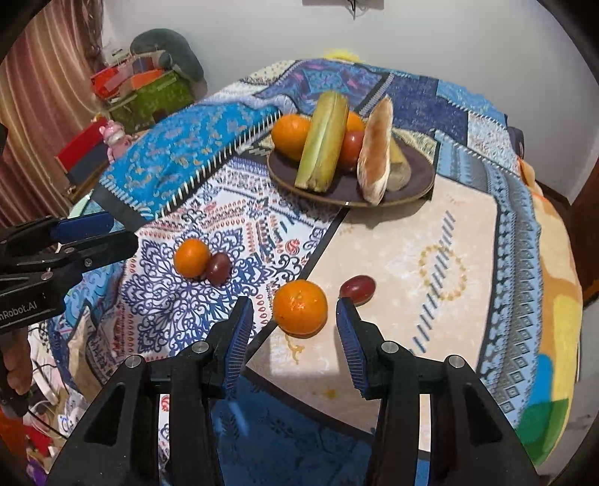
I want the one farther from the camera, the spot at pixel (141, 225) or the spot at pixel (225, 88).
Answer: the spot at pixel (225, 88)
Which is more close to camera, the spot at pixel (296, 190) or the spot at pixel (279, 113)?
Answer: the spot at pixel (296, 190)
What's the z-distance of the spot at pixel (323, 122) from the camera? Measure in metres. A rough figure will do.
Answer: 0.20 meters
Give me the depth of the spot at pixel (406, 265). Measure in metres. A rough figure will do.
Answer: 0.18 meters
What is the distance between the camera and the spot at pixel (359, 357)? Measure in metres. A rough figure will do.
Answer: 0.08 meters
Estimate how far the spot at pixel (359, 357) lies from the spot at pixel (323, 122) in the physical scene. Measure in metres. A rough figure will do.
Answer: 0.20 meters
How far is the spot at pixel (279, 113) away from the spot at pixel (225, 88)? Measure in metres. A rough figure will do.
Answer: 0.22 meters
